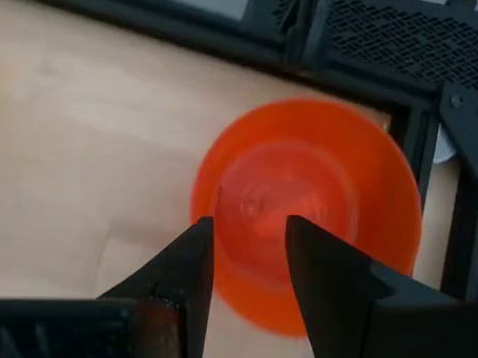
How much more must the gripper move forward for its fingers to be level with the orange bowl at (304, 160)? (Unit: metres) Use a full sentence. Counting only the direction the gripper points, the orange bowl at (304, 160) is ahead of the jaw tips by 0.104 metres.
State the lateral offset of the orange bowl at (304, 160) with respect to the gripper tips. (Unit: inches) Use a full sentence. To be in line with the orange bowl at (304, 160), the fingertips should slide 1.7 inches right.
